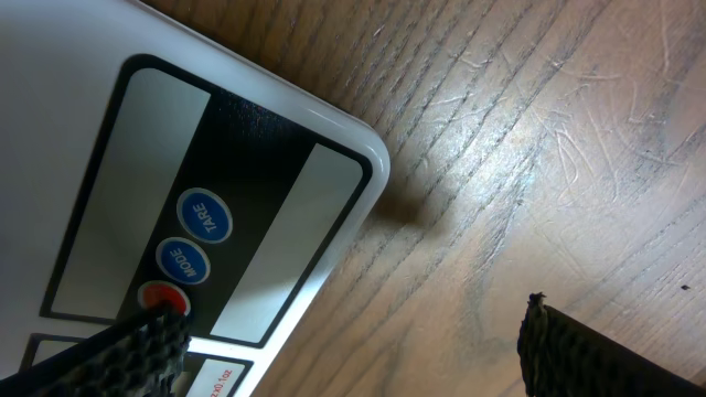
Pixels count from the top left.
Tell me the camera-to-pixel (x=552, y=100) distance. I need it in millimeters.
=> 106 millimeters
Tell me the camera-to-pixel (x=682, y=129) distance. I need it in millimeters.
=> 120 millimeters
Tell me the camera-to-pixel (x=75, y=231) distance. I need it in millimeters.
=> 76 millimeters
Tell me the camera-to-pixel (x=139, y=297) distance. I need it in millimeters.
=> 88 millimeters
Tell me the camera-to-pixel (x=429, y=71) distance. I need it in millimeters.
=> 96 millimeters
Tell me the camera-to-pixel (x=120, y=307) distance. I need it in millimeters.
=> 88 millimeters
